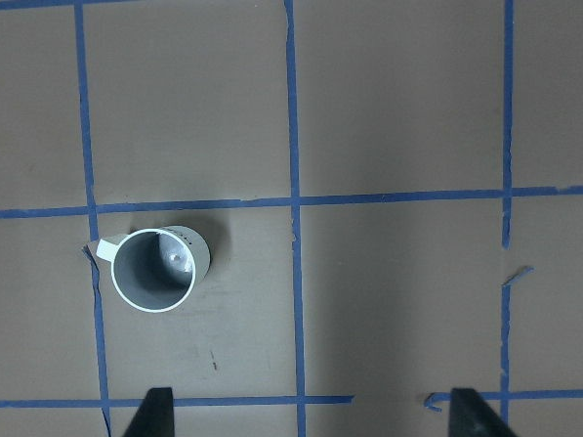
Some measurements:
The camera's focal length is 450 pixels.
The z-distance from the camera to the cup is 54.0 cm.
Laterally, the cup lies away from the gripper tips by 15.2 cm to the left.
